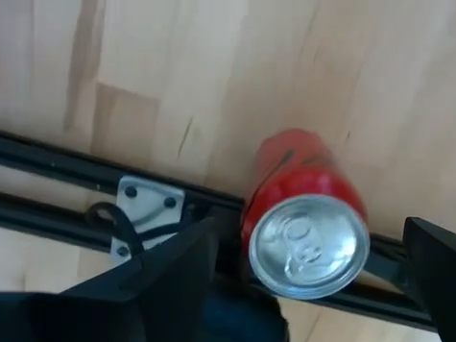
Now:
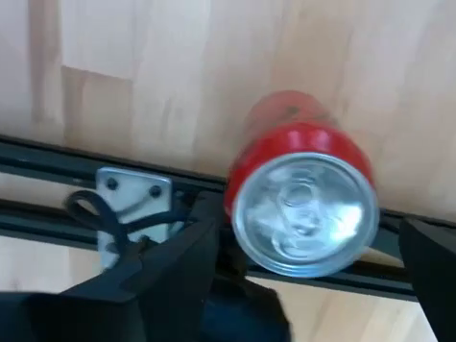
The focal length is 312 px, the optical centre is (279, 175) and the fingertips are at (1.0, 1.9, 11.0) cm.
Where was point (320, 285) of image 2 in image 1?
[314, 302]
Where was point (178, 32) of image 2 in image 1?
[205, 64]
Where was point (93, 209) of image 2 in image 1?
[111, 219]
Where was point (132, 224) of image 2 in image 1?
[147, 233]
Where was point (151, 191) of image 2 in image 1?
[165, 202]
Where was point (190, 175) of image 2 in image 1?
[202, 189]
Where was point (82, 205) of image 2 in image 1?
[101, 215]
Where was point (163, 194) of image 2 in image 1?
[176, 206]
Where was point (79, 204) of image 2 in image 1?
[99, 213]
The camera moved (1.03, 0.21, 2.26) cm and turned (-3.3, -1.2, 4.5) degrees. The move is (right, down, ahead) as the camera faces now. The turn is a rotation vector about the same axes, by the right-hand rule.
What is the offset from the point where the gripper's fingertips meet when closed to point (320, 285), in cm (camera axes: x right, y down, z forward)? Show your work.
Match in image 1: (314, 302)
Lens distortion: small
With the camera's turn undone = (314, 302) rotated by (3.3, 1.2, -4.5) degrees = (329, 279)
Disparity in x = 329 − 320 = 9 px, too small to triangulate
Depth by eye ≈ 27.7 cm
Right of the camera = (x − centre x) × depth / focal length = (320 − 279) × 27.7 / 312 = 3.6 cm
Down from the camera = (y − centre y) × depth / focal length = (285 − 175) × 27.7 / 312 = 9.8 cm
From the fingertips = (right, down, depth) − fingertips = (3.6, 9.8, 27.7) − (1.0, 1.9, 11.0) = (2.6, 7.9, 16.7) cm
Between the fingers? no
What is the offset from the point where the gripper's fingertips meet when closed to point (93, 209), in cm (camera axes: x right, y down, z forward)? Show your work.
Match in image 1: (111, 219)
Lens distortion: small
With the camera's turn undone = (111, 219) rotated by (3.3, 1.2, -4.5) degrees = (124, 213)
Disparity in x = 124 − 93 = 31 px
Pixels from centre = 124 − 279 = -155 px
Depth = (focal length × move right − pixels from centre × move ahead) / disparity = (312 × 1.03 − (-155) × 2.26) / 31 = (321.36 − (-350.3)) / 31 = 671.66 / 31 = 21.7 cm
Right of the camera = (x − centre x) × depth / focal length = (93 − 279) × 21.7 / 312 = -12.9 cm
Down from the camera = (y − centre y) × depth / focal length = (209 − 175) × 21.7 / 312 = 2.4 cm
From the fingertips = (right, down, depth) − fingertips = (-12.9, 2.4, 21.7) − (1.0, 1.9, 11.0) = (-13.9, 0.5, 10.7) cm
Between the fingers? no
